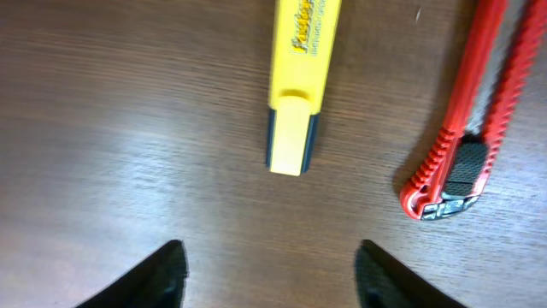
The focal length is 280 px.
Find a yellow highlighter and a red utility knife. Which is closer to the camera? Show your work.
Yellow highlighter: pixel (306, 17), depth ≈ 11.1 cm
Red utility knife: pixel (441, 192), depth ≈ 14.2 cm
Compare the depths: 11.1 < 14.2
Closer to the camera: yellow highlighter
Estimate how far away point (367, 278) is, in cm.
8.4
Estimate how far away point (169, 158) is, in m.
0.169
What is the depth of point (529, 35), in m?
0.108
